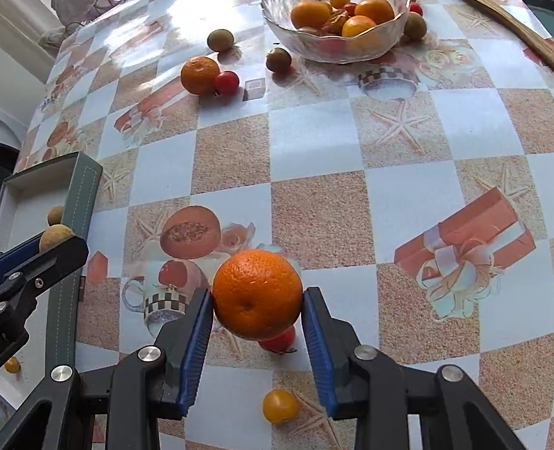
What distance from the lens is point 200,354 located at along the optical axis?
0.289ft

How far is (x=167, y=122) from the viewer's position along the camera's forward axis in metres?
0.263

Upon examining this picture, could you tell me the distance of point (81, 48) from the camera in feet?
1.331

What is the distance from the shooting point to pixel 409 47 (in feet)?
0.704

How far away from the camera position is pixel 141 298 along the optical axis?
0.705ft

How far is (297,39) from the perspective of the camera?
0.194 metres

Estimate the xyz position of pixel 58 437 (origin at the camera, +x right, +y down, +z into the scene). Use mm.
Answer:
(-44, 45, 38)

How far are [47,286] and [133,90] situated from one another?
268mm

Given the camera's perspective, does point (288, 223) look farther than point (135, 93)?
No

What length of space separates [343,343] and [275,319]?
0.037 m

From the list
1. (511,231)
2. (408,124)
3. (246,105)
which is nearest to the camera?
(511,231)

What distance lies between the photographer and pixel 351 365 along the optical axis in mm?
73

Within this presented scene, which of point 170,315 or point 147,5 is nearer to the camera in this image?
point 170,315

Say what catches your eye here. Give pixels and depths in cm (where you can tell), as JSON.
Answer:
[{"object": "long wooden stick", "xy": [486, 4]}, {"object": "yellow tomato", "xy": [280, 406], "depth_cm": 15.2}, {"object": "red tomato", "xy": [227, 82], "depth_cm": 23.6}]

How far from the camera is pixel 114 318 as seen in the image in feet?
0.713

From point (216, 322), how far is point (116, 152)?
206 mm

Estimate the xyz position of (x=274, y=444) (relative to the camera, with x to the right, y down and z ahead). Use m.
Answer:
(0.001, 0.142, 0.158)

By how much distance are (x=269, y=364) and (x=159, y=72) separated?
1.034ft
